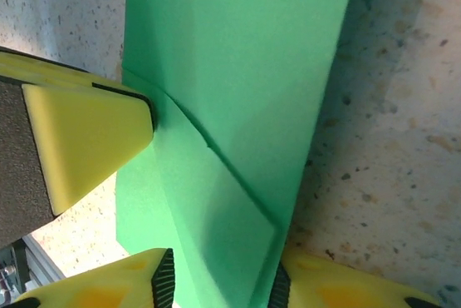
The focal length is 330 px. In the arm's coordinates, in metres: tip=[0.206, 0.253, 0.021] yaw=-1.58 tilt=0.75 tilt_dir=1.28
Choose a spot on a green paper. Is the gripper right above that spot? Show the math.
Green paper: pixel (234, 21)
Where the gripper would land: (237, 252)
Offset right in the image ~ -0.002 m
Offset up in the image ~ 0.066 m
Image right, in the arm's axes = (cos(yaw), sin(yaw)) = (cos(-1.58), sin(-1.58)) = (-0.009, -1.000)
Image up, in the arm's axes = (-sin(yaw), cos(yaw)) = (1.000, -0.009)
Move = offset right * image right + offset up * image up = -0.002 * (-0.009, -1.000) + 0.066 * (1.000, -0.009) = (0.066, 0.001) m
Goal = tip + move = (0.206, 0.253) + (0.066, 0.001) = (0.272, 0.254) m
Length of the move = sqrt(0.066**2 + 0.001**2) = 0.066 m
Lined up (within 0.02 m)? 0.066 >= 0.02, so no
